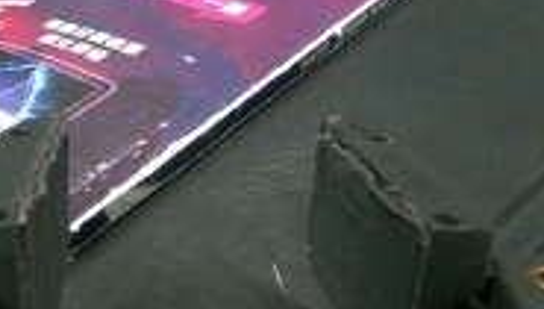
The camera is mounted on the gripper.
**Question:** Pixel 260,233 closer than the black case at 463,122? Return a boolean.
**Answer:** true

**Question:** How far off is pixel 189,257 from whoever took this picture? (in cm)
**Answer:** 12 centimetres

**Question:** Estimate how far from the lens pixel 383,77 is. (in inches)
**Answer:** 7 inches

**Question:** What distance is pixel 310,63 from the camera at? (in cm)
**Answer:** 17 centimetres

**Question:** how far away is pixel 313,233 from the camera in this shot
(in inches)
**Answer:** 5 inches

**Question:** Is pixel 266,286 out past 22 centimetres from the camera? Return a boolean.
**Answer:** false

